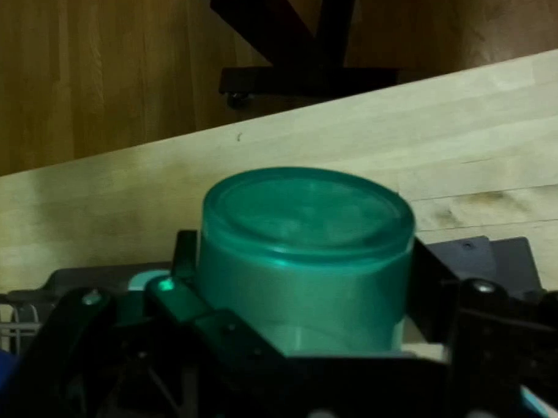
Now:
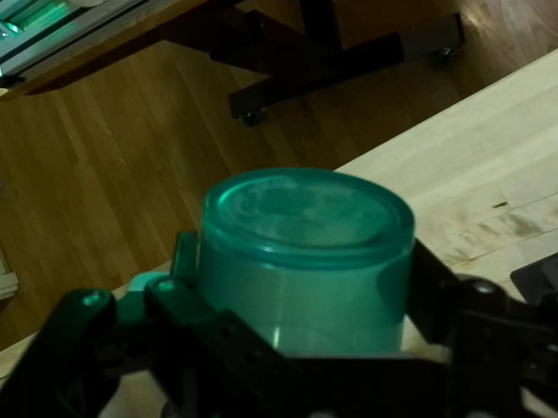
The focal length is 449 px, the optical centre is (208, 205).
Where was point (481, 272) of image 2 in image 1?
hidden
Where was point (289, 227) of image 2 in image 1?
moved
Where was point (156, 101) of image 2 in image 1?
[155, 50]
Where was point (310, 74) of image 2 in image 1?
[302, 73]
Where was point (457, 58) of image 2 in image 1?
hidden
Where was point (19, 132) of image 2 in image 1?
[12, 29]
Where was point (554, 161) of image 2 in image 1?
[452, 166]
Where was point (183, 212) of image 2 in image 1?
hidden
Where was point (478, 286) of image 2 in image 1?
on the gripper
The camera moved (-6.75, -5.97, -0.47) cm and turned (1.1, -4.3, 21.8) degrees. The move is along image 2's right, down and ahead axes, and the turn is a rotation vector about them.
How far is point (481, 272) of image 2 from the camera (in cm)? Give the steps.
Match in image 1: hidden, so can't triangulate
Depth by eye ≈ 35.8 cm
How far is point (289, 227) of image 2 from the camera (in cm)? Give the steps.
Match in image 1: it moved, so can't triangulate
Depth by eye ≈ 14.2 cm
